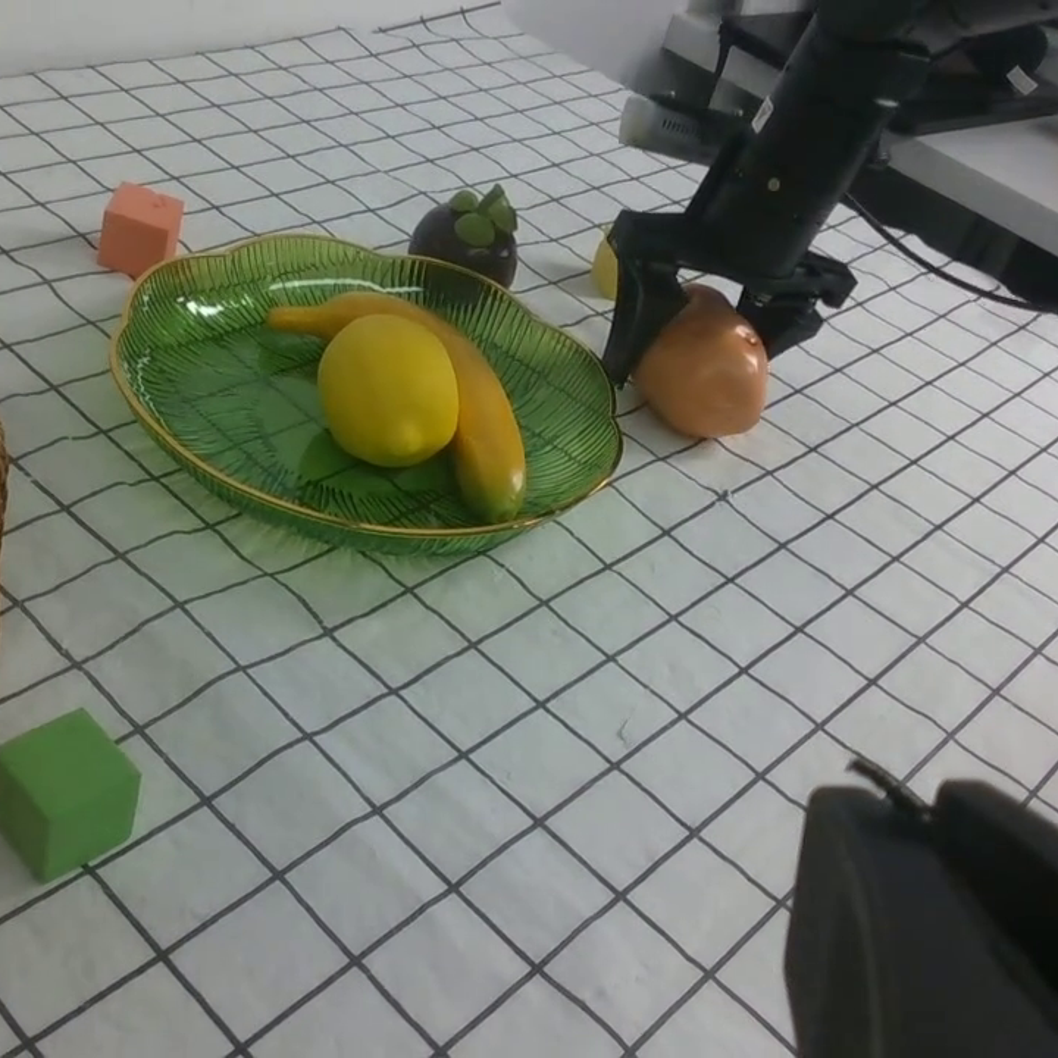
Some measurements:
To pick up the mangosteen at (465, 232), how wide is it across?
Width-wise, the mangosteen at (465, 232) comes in at 2.0in.
